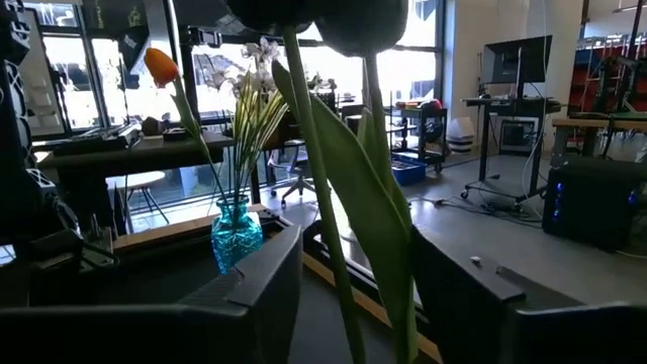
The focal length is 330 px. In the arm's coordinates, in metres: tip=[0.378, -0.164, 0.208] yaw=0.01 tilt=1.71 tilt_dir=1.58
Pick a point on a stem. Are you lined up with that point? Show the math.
Stem: pixel (304, 107)
Where the gripper would land if lowered vertically: (361, 237)
Offset right in the image ≈ -0.017 m
Offset up in the image ≈ 0.008 m
Image right, in the arm's axes = (cos(yaw), sin(yaw)) = (cos(0.01), sin(0.01)) = (1.000, 0.010)
Image up, in the arm's axes = (-sin(yaw), cos(yaw)) = (-0.010, 1.000)
Move = offset right × image right + offset up × image up = -0.017 × (1.000, 0.010) + 0.008 × (-0.010, 1.000) = (-0.017, 0.008) m
New position = tip + move = (0.378, -0.164) + (-0.017, 0.008) = (0.361, -0.156) m
Length of the move = √((-0.017)² + 0.008²) = 0.019 m
Lined up (within 0.02 m)? 0.019 < 0.02, so yes
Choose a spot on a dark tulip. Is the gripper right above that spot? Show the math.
Dark tulip: pixel (360, 24)
Where the gripper would land if lowered vertically: (361, 237)
Offset right in the image ≈ 0.003 m
Offset up in the image ≈ 0.019 m
Image right, in the arm's axes = (cos(yaw), sin(yaw)) = (cos(0.01), sin(0.01)) = (1.000, 0.010)
Image up, in the arm's axes = (-sin(yaw), cos(yaw)) = (-0.010, 1.000)
Move = offset right × image right + offset up × image up = 0.003 × (1.000, 0.010) + 0.019 × (-0.010, 1.000) = (0.003, 0.019) m
New position = tip + move = (0.378, -0.164) + (0.003, 0.019) = (0.381, -0.145) m
Length of the move = √(0.003² + 0.019²) = 0.019 m
Lined up (within 0.02 m)? 0.019 < 0.02, so yes
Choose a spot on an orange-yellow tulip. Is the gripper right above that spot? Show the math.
Orange-yellow tulip: pixel (160, 65)
Where the gripper would land if lowered vertically: (361, 237)
Offset right in the image ≈ -0.218 m
Offset up in the image ≈ 0.321 m
Image right, in the arm's axes = (cos(yaw), sin(yaw)) = (cos(0.01), sin(0.01)) = (1.000, 0.010)
Image up, in the arm's axes = (-sin(yaw), cos(yaw)) = (-0.010, 1.000)
Move = offset right × image right + offset up × image up = -0.218 × (1.000, 0.010) + 0.321 × (-0.010, 1.000) = (-0.221, 0.319) m
New position = tip + move = (0.378, -0.164) + (-0.221, 0.319) = (0.157, 0.155) m
Length of the move = √((-0.221)² + 0.319²) = 0.388 m
Lined up (within 0.02 m)? 0.388 ≥ 0.02, so no
